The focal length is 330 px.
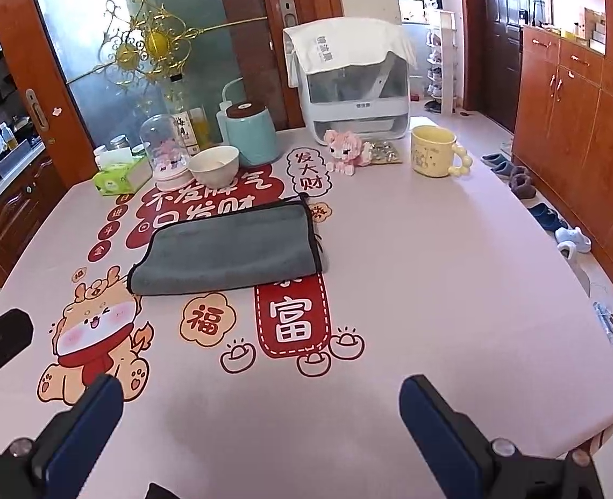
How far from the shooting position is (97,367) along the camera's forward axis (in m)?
0.370

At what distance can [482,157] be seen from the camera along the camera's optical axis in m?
2.163

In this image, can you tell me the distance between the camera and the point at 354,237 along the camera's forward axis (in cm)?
51.6

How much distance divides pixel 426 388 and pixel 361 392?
0.845ft

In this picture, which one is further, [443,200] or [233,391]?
[443,200]

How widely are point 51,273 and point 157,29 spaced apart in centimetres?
66.8

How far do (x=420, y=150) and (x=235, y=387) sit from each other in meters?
0.532

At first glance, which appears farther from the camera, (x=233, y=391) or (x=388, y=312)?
(x=388, y=312)

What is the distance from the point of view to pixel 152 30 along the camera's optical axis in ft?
2.155

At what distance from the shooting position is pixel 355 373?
349 mm

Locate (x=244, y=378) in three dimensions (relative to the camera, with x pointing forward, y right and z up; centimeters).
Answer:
(35.4, -7.0, -14.9)

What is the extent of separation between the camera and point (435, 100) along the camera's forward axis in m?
2.912

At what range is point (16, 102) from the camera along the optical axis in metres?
1.485

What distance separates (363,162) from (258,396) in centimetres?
50.4

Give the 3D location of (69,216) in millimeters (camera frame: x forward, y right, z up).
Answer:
(706, -622, 103)

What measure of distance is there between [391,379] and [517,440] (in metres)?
0.172

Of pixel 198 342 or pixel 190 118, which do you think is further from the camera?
pixel 190 118

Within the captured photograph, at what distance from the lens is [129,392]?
342 mm

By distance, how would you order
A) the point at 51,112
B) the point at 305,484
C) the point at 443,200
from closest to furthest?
the point at 305,484
the point at 443,200
the point at 51,112

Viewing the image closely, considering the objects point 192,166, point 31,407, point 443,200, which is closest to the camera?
point 31,407

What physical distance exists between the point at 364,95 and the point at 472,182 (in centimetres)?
30.3

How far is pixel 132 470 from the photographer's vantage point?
0.267m

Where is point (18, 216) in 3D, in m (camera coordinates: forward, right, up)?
(1.245, -1.509, 0.226)
